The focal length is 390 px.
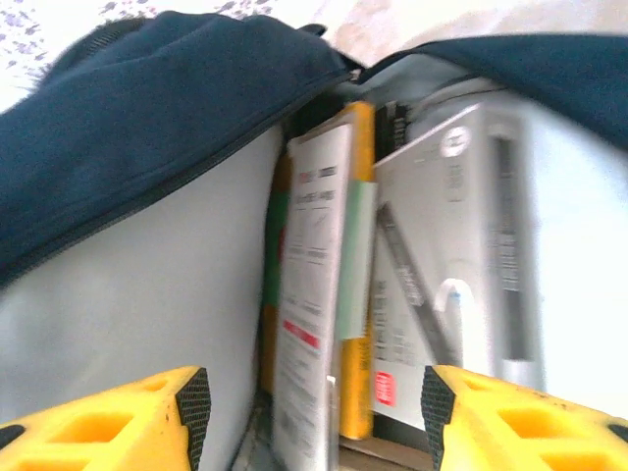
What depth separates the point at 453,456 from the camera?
0.075m

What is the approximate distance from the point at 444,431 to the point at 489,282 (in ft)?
0.306

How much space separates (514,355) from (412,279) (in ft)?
0.185

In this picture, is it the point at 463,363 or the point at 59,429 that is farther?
the point at 463,363

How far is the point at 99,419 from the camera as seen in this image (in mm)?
70

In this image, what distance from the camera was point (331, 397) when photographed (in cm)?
20.5

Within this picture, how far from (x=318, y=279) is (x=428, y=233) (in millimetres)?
67

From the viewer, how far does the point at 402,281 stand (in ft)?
0.654

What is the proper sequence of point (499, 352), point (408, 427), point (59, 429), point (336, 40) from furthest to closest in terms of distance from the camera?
point (336, 40)
point (408, 427)
point (499, 352)
point (59, 429)

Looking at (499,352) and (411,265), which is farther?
(411,265)

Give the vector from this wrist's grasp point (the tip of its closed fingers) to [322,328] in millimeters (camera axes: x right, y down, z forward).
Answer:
(4, 13, 118)

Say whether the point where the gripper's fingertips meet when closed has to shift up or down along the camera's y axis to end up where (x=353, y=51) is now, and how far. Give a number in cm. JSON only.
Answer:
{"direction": "up", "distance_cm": 21.8}

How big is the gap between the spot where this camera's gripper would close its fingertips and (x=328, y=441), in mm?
132

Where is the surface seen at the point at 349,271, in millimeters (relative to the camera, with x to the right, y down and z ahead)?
(19, 17, 211)

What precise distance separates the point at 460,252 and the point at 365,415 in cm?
10.7

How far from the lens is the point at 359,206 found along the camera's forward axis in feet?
0.703

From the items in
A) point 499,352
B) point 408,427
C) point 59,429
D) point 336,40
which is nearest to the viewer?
point 59,429

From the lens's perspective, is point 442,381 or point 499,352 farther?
point 499,352

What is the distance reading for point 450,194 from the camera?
0.178 m

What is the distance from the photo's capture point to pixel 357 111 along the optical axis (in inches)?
8.87

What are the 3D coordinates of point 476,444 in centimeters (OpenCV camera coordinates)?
(2.8, 3.5, 6.5)

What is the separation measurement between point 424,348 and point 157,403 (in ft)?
0.456

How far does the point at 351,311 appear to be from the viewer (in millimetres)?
212

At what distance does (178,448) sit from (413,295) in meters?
0.140

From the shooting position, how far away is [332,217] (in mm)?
214

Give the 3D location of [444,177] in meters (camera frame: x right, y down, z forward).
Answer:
(0.062, -0.030, 0.182)

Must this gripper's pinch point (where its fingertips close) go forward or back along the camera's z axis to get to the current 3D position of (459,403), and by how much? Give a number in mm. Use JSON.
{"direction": "back", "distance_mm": 21}
